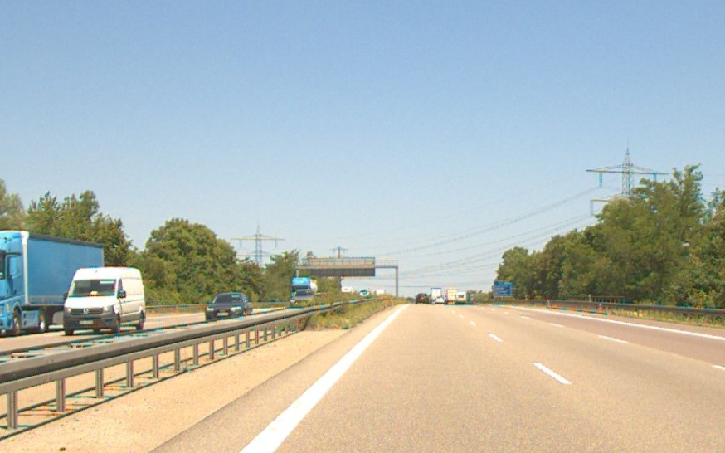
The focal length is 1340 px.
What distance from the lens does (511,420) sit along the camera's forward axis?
15.4 meters

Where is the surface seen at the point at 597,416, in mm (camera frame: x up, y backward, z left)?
(-2172, -15880, -2820)

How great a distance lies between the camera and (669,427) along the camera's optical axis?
14634 mm

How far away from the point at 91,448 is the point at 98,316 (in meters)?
41.4

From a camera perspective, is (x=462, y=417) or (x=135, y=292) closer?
(x=462, y=417)

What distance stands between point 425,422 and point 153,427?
300 cm

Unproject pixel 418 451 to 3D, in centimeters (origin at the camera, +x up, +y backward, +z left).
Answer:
(-201, -1248, -52)

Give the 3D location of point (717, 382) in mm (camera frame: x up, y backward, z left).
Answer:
(-2458, -21708, -5855)

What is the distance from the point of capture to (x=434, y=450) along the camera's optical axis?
1259 centimetres

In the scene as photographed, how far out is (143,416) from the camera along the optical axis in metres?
16.1

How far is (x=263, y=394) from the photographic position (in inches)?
754

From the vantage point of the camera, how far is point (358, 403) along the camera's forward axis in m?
17.5

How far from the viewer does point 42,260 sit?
5758 centimetres

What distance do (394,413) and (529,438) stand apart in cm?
310

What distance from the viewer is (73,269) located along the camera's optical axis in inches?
2483

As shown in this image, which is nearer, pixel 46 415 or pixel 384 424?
pixel 384 424

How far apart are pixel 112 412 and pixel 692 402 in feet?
25.2

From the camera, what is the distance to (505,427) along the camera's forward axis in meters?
14.5

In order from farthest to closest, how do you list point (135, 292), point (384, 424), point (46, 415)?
1. point (135, 292)
2. point (46, 415)
3. point (384, 424)

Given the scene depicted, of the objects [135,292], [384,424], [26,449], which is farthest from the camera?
[135,292]

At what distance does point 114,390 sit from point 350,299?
5341 centimetres

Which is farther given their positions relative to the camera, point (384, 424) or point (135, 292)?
point (135, 292)

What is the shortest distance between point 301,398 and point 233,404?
44.0 inches
